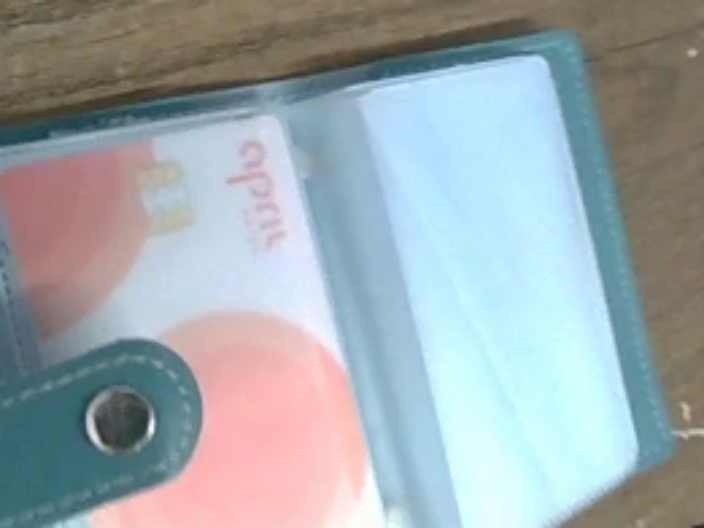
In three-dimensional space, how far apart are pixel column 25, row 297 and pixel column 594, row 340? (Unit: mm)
About 126 mm.

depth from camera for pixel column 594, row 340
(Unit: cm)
About 23.5 cm.

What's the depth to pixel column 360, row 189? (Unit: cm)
About 20.1 cm.

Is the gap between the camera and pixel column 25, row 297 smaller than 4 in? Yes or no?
No.

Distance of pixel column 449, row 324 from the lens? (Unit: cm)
About 21.1 cm.

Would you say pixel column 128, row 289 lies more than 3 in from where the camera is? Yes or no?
Yes.

